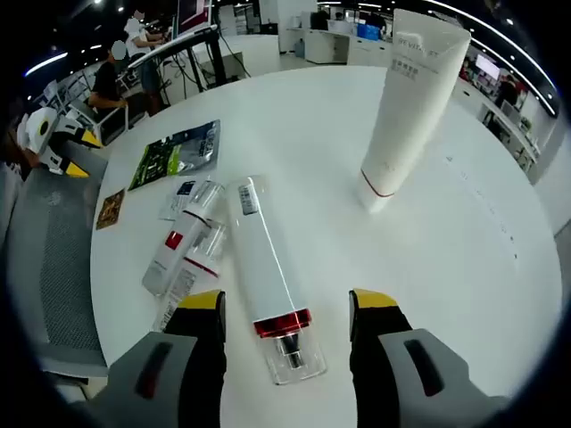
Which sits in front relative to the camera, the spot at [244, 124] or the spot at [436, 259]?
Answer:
The spot at [436, 259]
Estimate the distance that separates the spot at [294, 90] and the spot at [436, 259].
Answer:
39.7 cm
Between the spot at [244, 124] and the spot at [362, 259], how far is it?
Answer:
25.7 cm
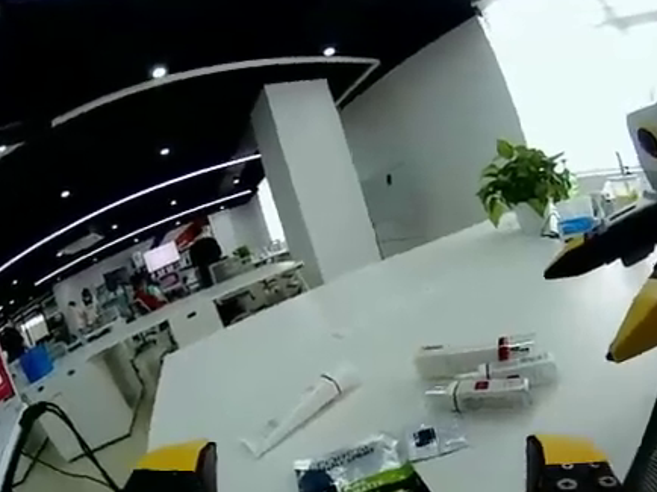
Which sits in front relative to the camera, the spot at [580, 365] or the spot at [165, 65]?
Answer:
The spot at [580, 365]
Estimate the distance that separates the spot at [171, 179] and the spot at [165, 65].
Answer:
268.1 cm
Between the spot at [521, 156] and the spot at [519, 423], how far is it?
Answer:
108.3 cm
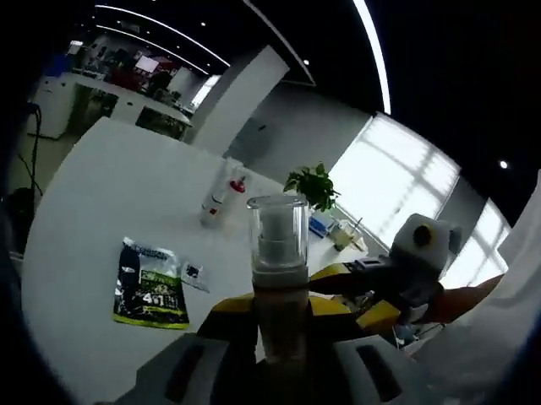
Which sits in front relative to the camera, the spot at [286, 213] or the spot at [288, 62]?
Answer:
The spot at [286, 213]
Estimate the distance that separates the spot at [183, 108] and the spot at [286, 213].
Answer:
520.0 cm
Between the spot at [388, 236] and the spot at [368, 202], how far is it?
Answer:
57.8 cm
